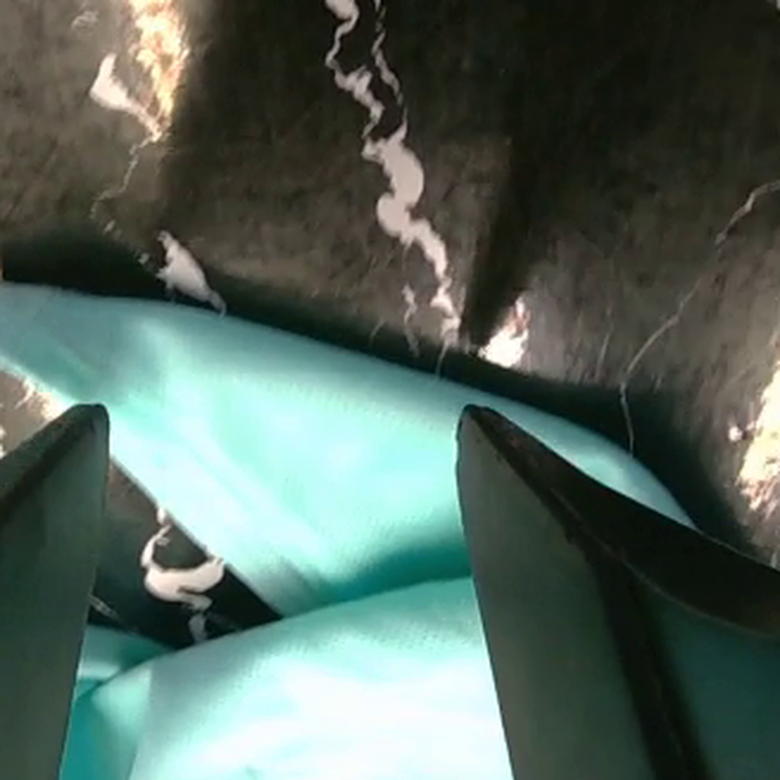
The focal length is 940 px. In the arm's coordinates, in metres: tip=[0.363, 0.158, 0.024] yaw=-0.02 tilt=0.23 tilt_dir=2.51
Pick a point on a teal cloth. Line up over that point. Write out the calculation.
Teal cloth: pixel (331, 736)
Going straight down, the gripper lands at: (290, 382)
Offset right in the picture ~ 0.012 m
Offset up in the picture ~ -0.100 m
Picture right, in the arm's axes = (cos(yaw), sin(yaw)) = (cos(-0.02), sin(-0.02)) = (1.000, -0.020)
Picture up, in the arm's axes = (-sin(yaw), cos(yaw)) = (0.020, 1.000)
Move = offset right * picture right + offset up * picture up = 0.012 * (1.000, -0.020) + (-0.100) * (0.020, 1.000) = (0.010, -0.100) m
Target = tip + move = (0.363, 0.158) + (0.010, -0.100) = (0.373, 0.058) m
Distance to move = sqrt(0.010**2 + (-0.100)**2) = 0.100 m
Lined up already (within 0.02 m)? 0.100 >= 0.02, so no
